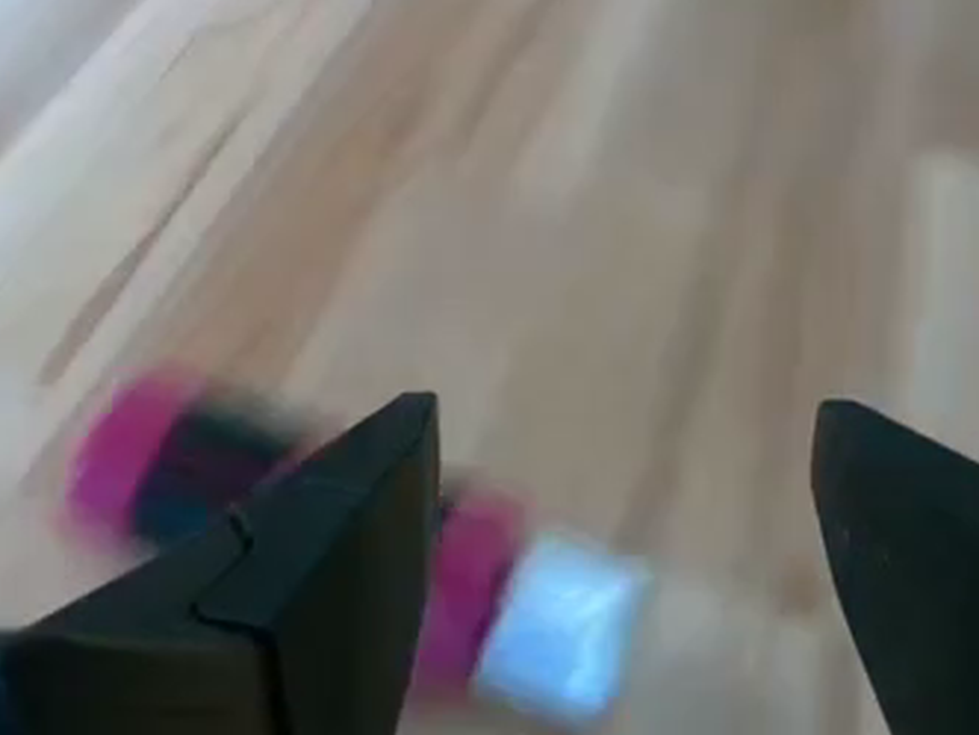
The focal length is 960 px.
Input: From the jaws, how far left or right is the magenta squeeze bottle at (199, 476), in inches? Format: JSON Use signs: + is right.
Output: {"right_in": -3}
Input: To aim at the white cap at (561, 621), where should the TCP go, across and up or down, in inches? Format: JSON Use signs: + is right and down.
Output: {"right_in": 0, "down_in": 2}
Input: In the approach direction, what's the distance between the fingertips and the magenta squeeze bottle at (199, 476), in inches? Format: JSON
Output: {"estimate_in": 2}
